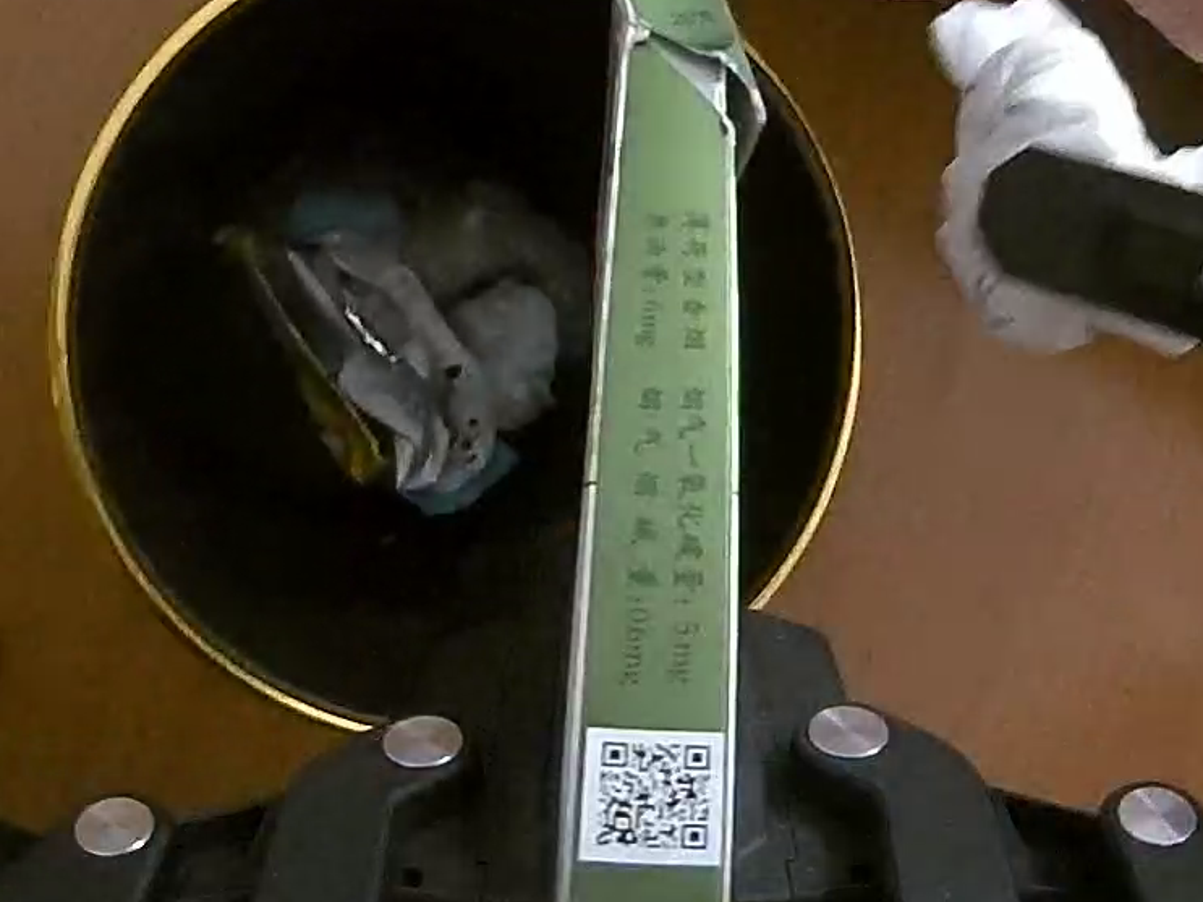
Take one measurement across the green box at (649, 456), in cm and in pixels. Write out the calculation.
Physical size ≈ 1.2 cm
Edges: (586, 454), (740, 461)
Size in pixels = √((740 - 586)² + (461 - 454)²) = 154 px
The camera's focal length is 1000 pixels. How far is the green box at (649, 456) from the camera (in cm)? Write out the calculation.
Depth = focal length × physical size / size in pixels = 1000 × 1.2 / 154 = 7.8 cm
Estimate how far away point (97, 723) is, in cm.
44.7
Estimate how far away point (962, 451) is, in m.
0.568
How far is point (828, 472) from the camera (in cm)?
30.9
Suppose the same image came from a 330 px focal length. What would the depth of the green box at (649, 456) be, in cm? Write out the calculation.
Depth = focal length × physical size / size in pixels = 330 × 1.2 / 154 = 2.6 cm
